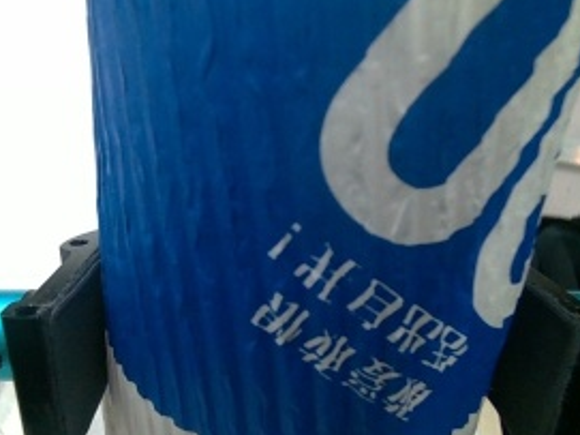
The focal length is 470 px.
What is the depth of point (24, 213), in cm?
22.4
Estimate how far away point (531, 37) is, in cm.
4.5
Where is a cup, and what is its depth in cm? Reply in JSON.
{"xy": [302, 228], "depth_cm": 5.2}
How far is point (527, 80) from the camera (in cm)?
4.7
